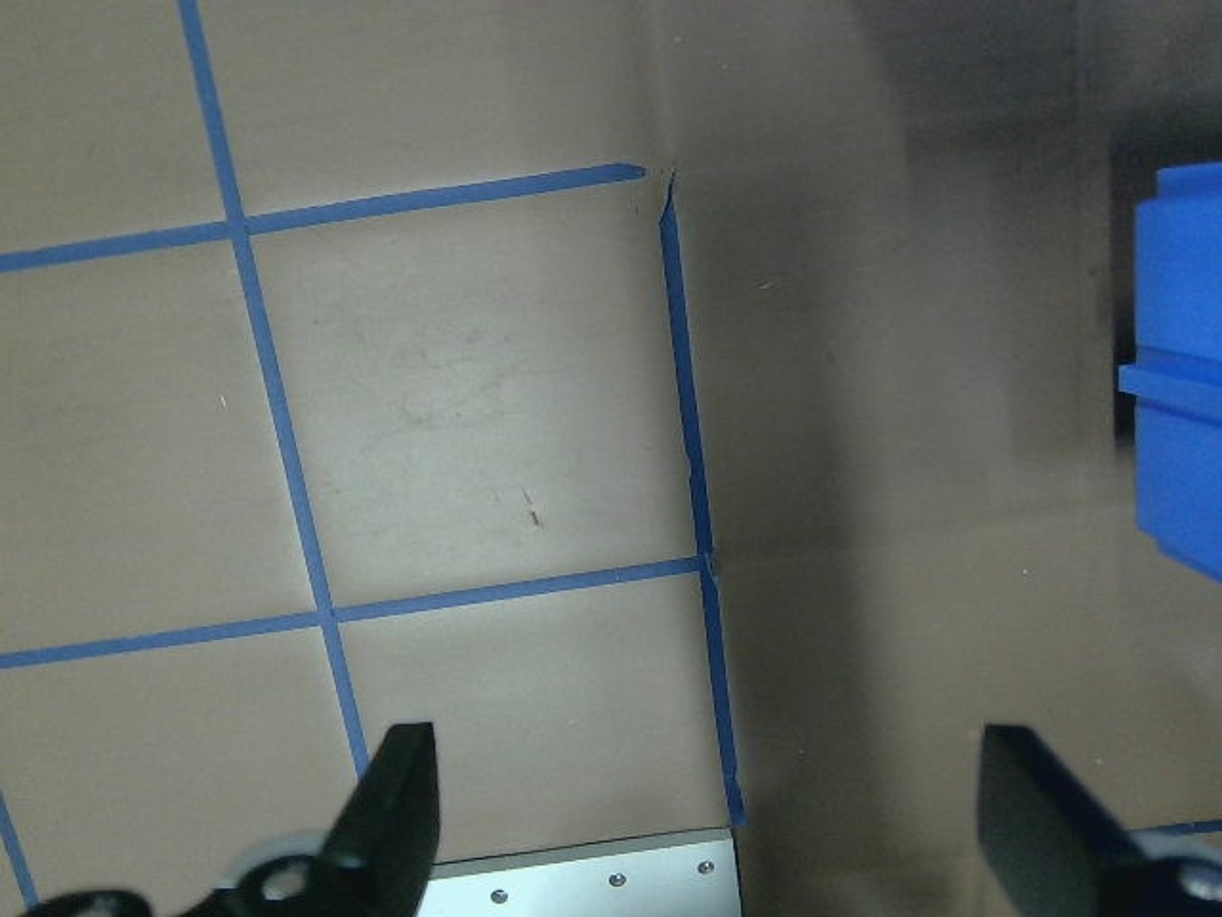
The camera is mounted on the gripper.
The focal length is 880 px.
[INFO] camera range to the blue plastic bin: 16.0 in
